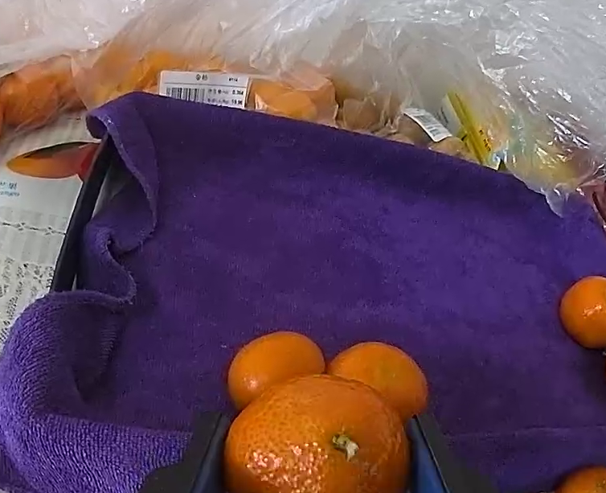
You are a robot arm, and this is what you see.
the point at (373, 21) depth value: 26.6 cm.
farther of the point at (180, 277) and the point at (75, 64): The point at (75, 64).
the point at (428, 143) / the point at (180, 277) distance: 19.8 cm.
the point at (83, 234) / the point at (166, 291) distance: 4.5 cm.
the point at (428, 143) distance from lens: 32.9 cm.
